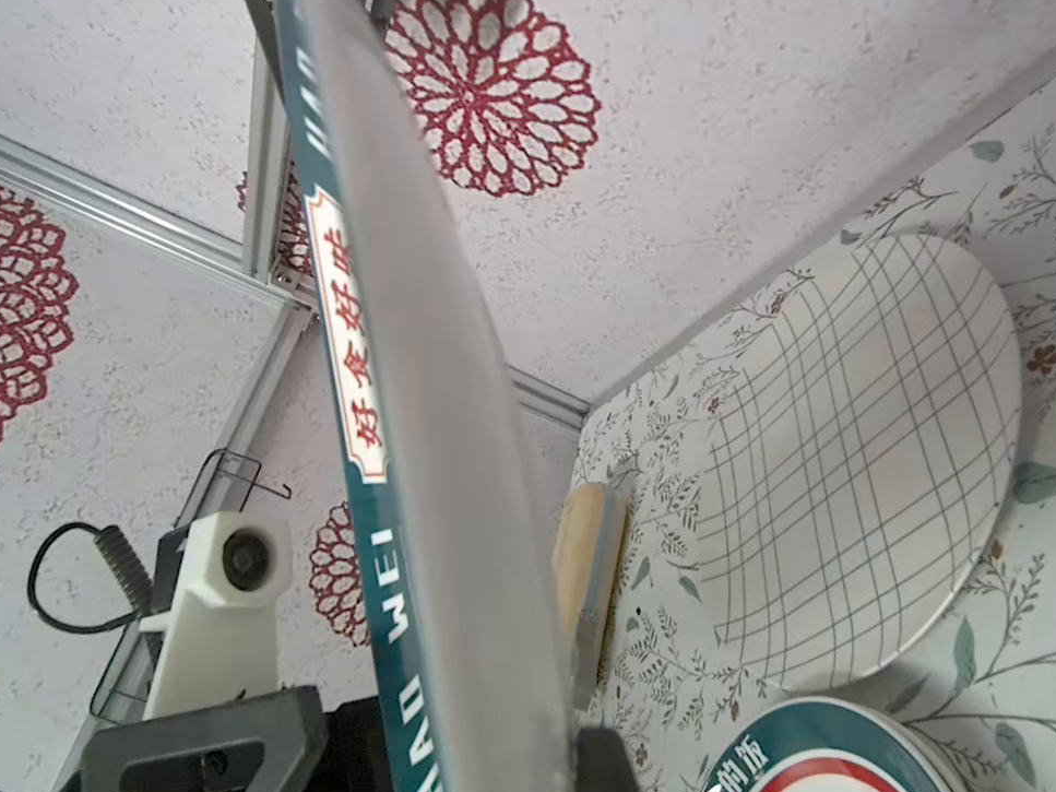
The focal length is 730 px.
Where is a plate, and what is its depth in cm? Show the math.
Pixel: (858, 463)
Edges: (782, 686), (928, 237)
Size in the image = √((928 - 782)² + (686 - 237)²) = 472 px
Real size ≈ 25.3 cm
Depth = focal length · real size / size in the image = 730 · 25.3 / 472 = 39.1 cm
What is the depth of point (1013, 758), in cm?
28.5
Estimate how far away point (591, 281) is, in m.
0.74
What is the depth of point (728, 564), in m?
0.50
